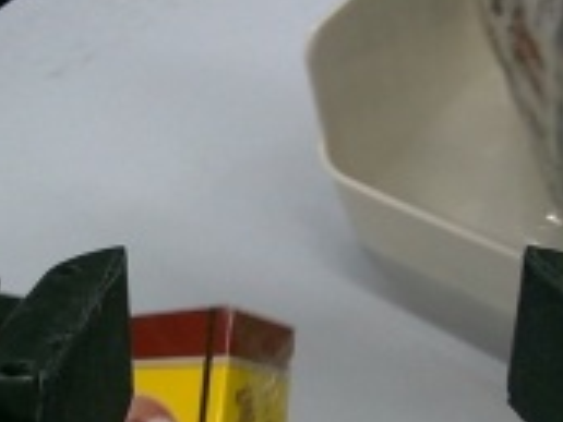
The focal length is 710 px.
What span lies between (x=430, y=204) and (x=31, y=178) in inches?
8.49

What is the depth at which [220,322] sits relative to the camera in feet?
0.493

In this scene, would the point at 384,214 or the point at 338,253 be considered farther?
the point at 338,253

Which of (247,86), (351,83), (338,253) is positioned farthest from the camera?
(247,86)

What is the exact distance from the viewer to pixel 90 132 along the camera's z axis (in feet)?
1.314

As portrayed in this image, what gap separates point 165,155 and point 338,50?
139 mm

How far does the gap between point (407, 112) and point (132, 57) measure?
0.680 ft

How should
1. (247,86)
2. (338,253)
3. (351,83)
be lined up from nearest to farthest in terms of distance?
1. (351,83)
2. (338,253)
3. (247,86)

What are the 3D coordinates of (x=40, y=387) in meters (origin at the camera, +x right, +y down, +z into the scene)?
(-0.024, 0.018, 0.070)

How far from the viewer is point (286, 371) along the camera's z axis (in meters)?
0.162

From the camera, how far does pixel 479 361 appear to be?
251 millimetres

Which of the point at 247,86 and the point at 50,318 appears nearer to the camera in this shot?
the point at 50,318

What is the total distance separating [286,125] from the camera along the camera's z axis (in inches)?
14.36

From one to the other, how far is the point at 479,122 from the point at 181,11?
22.7 centimetres

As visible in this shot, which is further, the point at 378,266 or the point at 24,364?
the point at 378,266

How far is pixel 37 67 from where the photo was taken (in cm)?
46.4

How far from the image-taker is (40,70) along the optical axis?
0.459 m

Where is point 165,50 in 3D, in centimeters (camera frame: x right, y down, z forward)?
(-7.1, -9.8, 44.0)

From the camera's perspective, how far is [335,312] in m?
0.280

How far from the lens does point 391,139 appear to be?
1.002 feet

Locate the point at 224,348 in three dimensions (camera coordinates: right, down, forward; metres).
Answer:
(-0.012, 0.029, 0.147)

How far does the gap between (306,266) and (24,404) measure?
0.231 meters

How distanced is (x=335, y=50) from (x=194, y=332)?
142mm
